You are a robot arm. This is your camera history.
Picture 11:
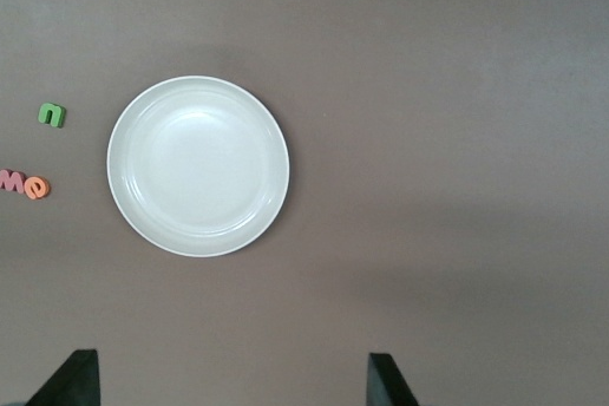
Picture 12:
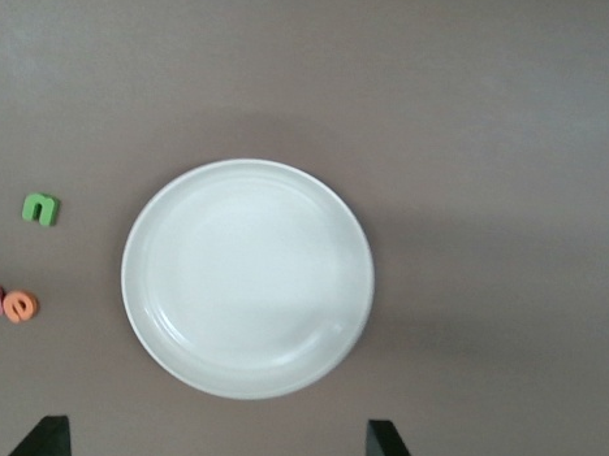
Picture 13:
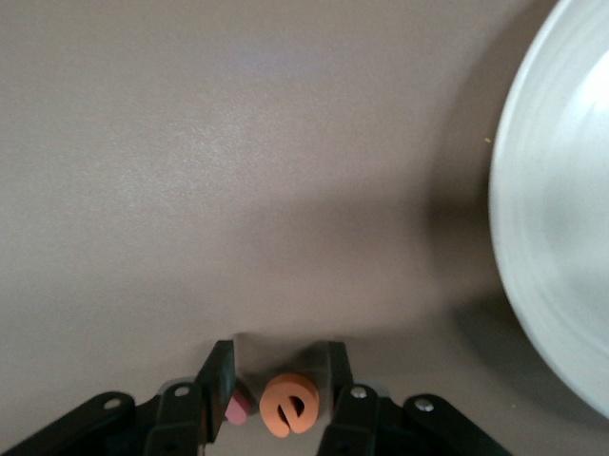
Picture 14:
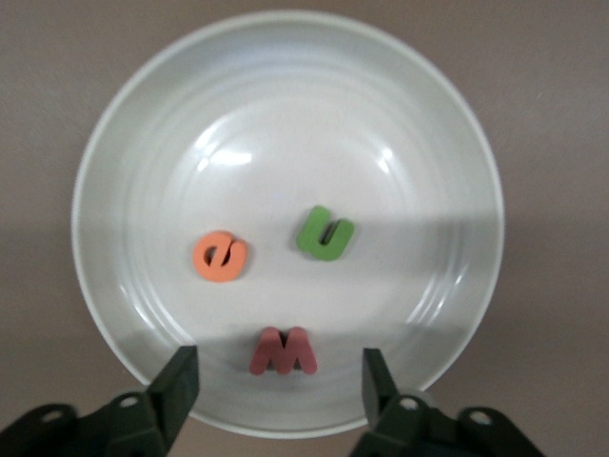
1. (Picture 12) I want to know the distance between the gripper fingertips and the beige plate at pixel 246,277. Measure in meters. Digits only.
0.26
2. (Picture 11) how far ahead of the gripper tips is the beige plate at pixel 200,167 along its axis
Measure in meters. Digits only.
0.36
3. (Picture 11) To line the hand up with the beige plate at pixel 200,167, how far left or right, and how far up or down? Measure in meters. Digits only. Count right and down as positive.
(-0.06, -0.05)
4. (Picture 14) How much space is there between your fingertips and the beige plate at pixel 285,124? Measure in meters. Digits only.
0.11
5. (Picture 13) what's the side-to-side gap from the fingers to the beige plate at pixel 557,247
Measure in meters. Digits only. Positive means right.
0.11
